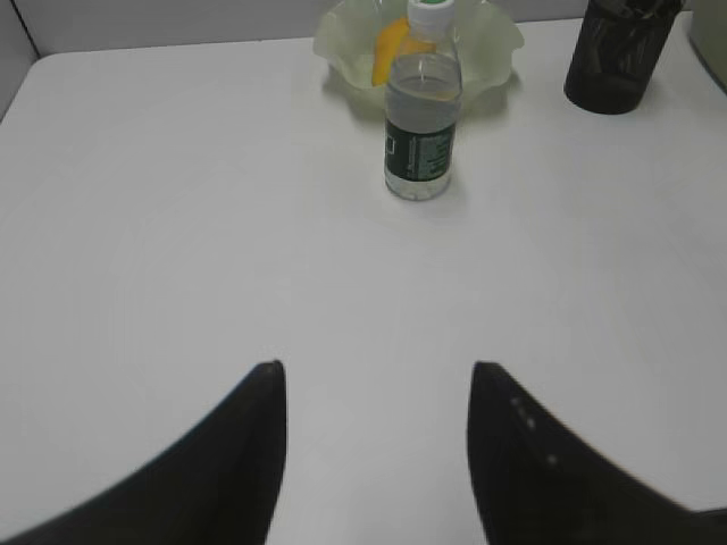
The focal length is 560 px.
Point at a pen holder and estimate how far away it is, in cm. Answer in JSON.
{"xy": [613, 58], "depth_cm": 53.2}
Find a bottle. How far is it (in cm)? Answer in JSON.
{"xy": [423, 114], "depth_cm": 42.6}
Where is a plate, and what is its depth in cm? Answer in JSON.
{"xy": [489, 47], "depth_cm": 59.6}
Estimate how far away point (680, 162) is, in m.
0.521
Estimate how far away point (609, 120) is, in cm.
56.3
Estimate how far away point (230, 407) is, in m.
0.096
